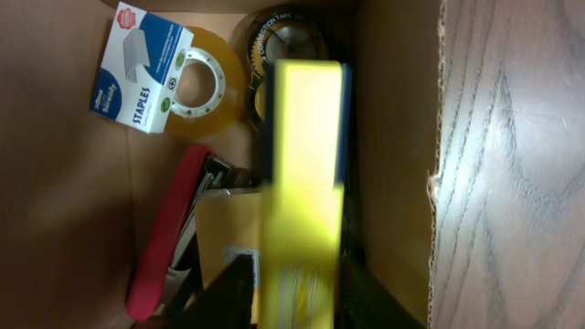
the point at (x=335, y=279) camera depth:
82mm.
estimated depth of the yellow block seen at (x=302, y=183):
75mm.
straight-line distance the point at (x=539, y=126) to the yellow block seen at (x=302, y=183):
182mm.
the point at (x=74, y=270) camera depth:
128mm.
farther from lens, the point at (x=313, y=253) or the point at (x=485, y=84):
The point at (x=485, y=84).
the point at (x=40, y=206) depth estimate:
111mm.
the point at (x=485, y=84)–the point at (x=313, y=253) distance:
161mm.
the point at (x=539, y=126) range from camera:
179mm.
